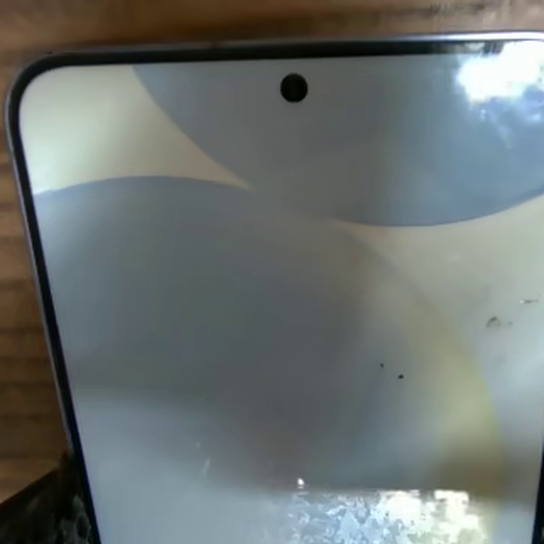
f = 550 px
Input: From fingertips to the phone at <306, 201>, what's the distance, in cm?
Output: approximately 5.3 cm
